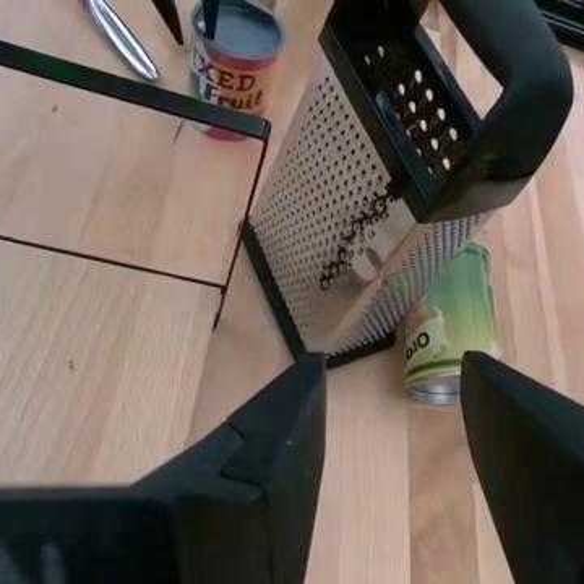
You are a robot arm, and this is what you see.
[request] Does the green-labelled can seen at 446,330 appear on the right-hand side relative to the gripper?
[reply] yes
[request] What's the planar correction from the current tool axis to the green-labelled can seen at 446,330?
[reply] right: 5.0 cm and down: 8.5 cm
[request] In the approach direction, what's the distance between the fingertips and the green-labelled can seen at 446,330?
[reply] 21.0 cm
